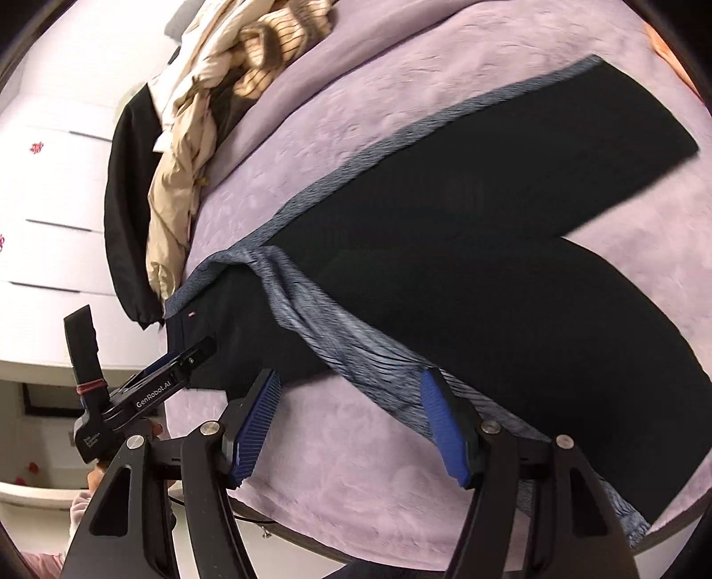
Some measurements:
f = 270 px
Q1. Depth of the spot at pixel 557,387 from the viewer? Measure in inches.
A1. ~4.9 in

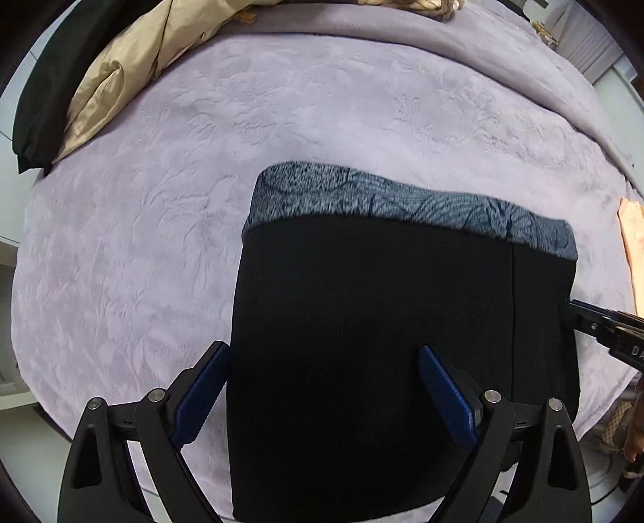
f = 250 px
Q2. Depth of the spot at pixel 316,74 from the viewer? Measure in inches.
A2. ~8.9 in

